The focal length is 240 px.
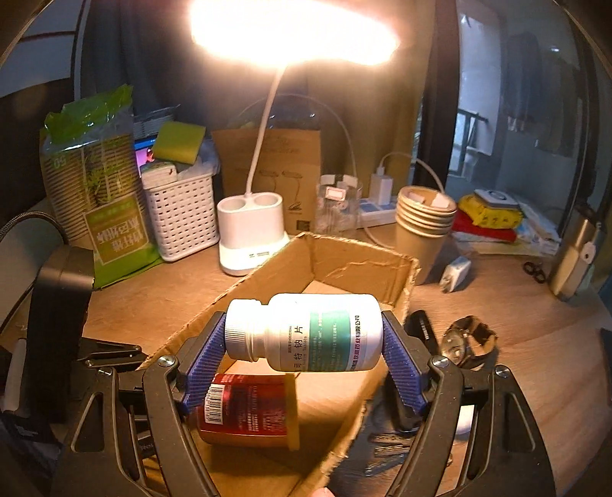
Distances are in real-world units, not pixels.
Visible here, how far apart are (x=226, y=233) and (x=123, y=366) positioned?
0.222 m

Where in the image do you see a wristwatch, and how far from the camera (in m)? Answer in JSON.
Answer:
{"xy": [466, 340], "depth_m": 0.164}

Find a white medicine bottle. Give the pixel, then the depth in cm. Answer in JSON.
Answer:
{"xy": [306, 332], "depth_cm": 9.7}

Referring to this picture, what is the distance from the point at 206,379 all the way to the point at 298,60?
435 millimetres

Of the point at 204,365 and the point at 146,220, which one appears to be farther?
the point at 146,220

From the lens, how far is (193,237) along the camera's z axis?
12.61 inches

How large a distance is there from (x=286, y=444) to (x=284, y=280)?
6.31 inches

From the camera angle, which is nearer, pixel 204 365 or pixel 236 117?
pixel 204 365

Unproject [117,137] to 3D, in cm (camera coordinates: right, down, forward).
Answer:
(-22.7, -13.7, 19.6)

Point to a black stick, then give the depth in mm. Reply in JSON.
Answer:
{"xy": [424, 328], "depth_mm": 205}

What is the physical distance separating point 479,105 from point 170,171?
2584 millimetres

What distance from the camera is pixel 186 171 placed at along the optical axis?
10.78 inches

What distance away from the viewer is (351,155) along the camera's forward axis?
1.259 ft

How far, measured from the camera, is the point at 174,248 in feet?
0.993

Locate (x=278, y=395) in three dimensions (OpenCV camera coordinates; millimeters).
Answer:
(-14, 85, 117)

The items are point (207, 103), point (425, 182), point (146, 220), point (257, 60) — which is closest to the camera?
point (146, 220)

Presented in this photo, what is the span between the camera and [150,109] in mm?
364

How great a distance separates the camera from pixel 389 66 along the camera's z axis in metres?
0.302

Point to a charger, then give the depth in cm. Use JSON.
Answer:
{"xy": [455, 273], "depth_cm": 25.6}

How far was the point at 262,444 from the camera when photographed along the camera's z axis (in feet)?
0.334

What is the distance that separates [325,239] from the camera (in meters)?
0.253
